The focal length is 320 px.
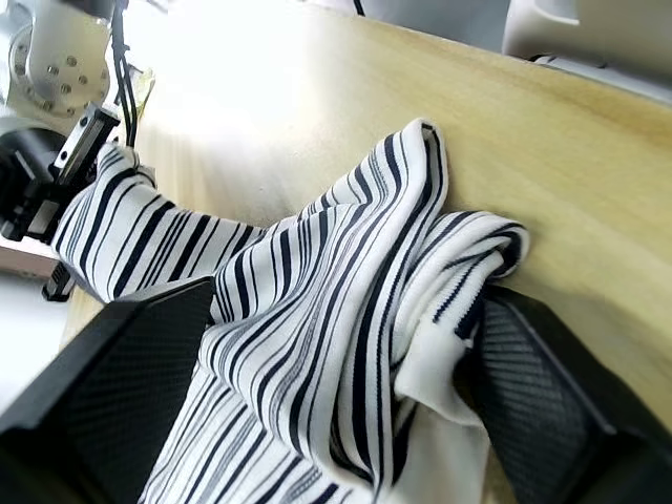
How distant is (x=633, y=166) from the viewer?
0.07m

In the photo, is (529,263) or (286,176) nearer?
(529,263)

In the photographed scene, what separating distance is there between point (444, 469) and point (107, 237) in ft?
0.56

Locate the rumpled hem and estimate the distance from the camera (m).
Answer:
[420, 264], 0.086 m

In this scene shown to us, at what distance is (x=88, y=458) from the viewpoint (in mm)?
52

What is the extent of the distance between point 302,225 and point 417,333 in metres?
0.07

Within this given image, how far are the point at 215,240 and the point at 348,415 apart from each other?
11.5 cm

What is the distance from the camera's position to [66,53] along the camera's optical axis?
19.9 centimetres

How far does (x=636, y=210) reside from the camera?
6.9cm

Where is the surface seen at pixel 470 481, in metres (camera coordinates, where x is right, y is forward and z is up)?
(0.030, 0.074, -0.049)

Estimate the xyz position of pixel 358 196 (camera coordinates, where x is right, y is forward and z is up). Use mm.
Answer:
(7, 122, 28)

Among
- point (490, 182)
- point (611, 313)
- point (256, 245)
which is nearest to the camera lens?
point (611, 313)

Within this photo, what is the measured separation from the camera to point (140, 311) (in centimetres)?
6.5

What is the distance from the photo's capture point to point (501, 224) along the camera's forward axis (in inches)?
3.11

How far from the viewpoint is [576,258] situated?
0.245ft

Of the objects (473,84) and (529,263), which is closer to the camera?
(529,263)

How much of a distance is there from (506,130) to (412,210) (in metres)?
0.04

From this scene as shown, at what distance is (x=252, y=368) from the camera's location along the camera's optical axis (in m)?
0.11
